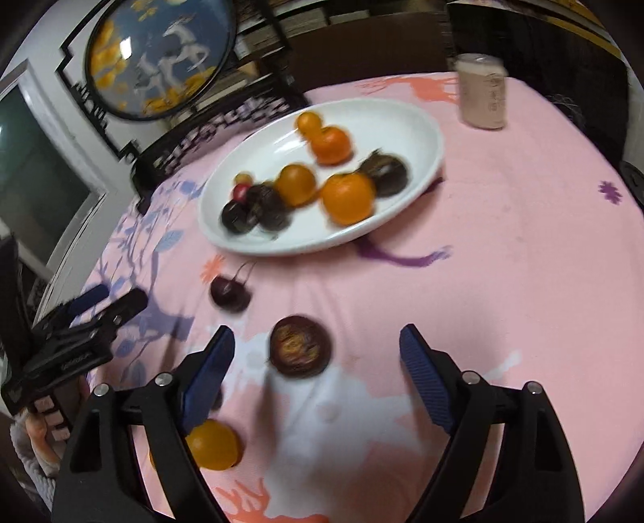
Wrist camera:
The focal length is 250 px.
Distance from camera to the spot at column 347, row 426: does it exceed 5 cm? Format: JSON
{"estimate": true}
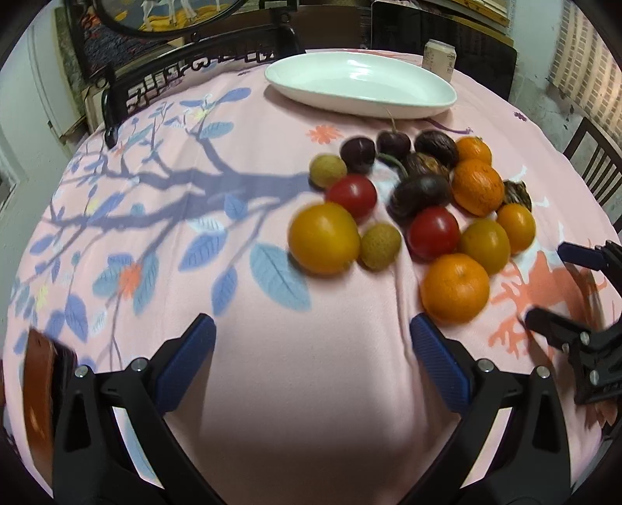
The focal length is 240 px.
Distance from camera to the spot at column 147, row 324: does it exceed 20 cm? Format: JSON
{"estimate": false}
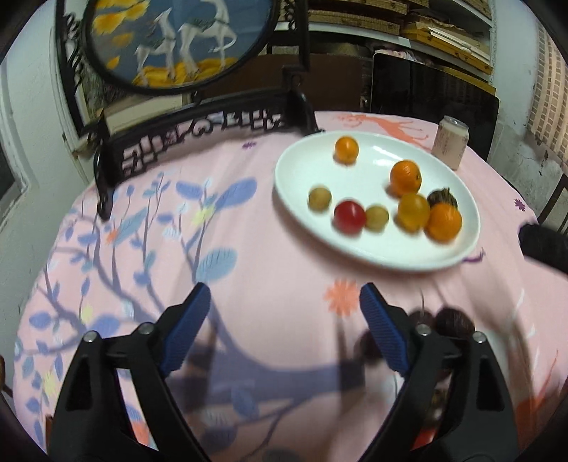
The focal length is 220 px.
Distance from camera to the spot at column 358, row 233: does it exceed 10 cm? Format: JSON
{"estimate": true}
